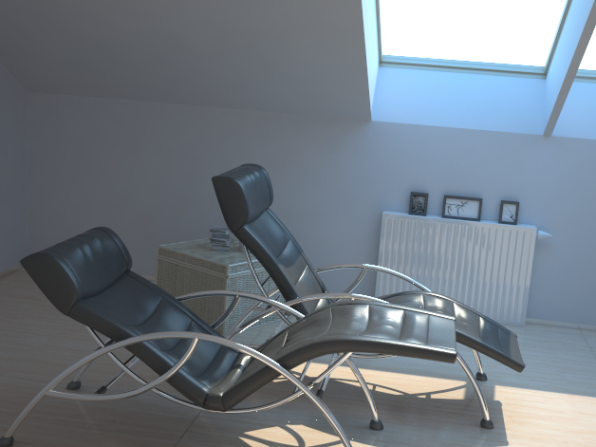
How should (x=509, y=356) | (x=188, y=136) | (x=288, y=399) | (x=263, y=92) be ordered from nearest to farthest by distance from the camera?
(x=288, y=399) → (x=509, y=356) → (x=263, y=92) → (x=188, y=136)

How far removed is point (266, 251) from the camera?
15.5 feet

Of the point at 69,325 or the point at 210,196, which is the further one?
the point at 210,196

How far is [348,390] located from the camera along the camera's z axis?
5017mm

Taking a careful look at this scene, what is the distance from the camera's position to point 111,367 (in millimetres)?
5128

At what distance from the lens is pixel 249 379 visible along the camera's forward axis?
3.81 m

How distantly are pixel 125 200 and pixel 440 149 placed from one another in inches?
104

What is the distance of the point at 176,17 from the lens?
5.58m

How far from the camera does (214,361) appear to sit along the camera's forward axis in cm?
431

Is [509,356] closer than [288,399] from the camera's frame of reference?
No

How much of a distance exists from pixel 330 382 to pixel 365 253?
1.90m

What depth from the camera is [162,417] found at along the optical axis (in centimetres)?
447

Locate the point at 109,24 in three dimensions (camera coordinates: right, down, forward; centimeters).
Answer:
(-129, -136, 580)

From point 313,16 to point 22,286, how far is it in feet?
10.7

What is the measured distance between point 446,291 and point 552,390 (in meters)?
1.55

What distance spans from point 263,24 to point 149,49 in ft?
3.33

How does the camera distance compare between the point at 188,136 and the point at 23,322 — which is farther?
the point at 188,136

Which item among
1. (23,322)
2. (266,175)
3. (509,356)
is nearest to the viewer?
(509,356)

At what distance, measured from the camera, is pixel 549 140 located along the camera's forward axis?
6.44m

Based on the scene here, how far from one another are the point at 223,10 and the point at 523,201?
2780mm

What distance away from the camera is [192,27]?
5.68 metres

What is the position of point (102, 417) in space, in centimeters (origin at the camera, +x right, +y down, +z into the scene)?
(-102, 101, 442)

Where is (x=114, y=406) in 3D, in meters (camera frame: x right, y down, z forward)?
(-0.99, 0.99, 4.56)
